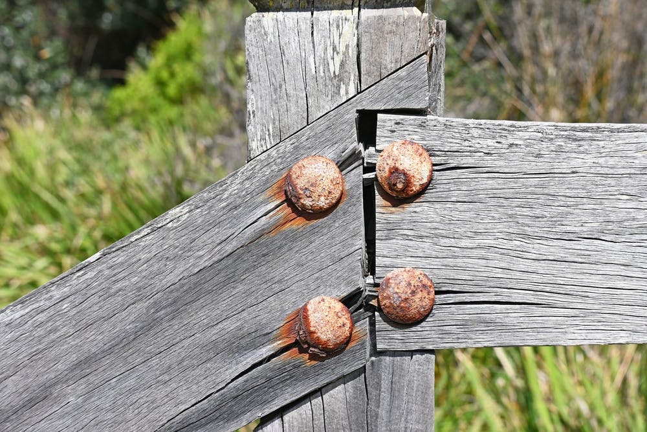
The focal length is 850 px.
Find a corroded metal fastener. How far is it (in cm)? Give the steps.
Pixel: (324, 326)
Edge pixels: (320, 356), (328, 296)
Apparent size = √((328 - 320)² + (356 - 296)²) = 61 px
Real size ≈ 3.2 cm
Distance = focal length · real size / apparent size = 850 · 3.2 / 61 = 44.6 cm
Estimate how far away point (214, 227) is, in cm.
46.0
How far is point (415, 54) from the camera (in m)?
0.45
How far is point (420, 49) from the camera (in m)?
0.45
